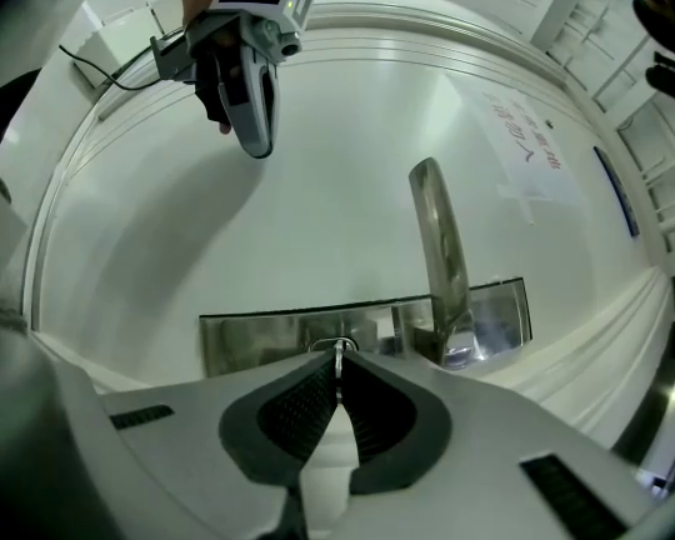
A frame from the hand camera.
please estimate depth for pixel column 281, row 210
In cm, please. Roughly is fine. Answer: 19
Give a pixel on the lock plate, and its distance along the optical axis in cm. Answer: column 253, row 336, 16 cm
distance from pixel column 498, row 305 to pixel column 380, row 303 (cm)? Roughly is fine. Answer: 12
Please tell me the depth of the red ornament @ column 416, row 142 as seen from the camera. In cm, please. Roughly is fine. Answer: not visible
